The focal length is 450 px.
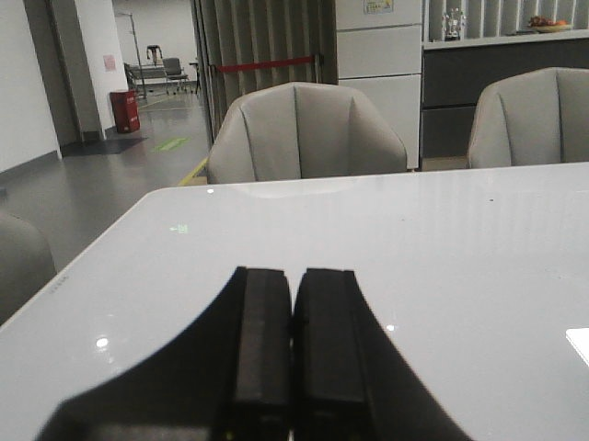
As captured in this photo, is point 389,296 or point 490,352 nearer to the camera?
point 490,352

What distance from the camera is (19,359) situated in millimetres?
423

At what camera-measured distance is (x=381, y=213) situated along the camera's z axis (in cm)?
70.8

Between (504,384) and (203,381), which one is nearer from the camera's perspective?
(203,381)

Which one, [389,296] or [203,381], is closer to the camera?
[203,381]

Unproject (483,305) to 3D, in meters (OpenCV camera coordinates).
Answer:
(0.188, 0.105, 0.454)

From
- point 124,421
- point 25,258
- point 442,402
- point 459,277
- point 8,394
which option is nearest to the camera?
point 124,421

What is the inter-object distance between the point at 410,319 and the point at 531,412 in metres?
0.13

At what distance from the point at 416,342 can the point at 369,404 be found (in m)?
0.36

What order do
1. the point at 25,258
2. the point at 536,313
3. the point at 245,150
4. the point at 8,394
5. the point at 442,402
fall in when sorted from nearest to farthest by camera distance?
the point at 442,402 < the point at 8,394 < the point at 536,313 < the point at 25,258 < the point at 245,150

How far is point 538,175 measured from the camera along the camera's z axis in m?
0.83

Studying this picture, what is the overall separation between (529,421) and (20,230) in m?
0.71

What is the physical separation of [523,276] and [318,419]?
50.0 cm

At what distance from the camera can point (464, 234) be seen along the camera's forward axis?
611mm

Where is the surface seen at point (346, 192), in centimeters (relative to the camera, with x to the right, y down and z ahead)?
(9.3, -1.4, 81.5)

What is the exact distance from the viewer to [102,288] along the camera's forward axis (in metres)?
0.54

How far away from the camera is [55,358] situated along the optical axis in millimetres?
421

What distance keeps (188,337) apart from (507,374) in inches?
14.01

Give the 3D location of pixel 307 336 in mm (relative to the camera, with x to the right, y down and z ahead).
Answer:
(2, 26, 86)

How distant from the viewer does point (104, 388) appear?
6.8cm

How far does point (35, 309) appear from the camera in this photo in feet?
1.67

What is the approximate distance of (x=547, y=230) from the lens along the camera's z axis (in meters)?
0.61
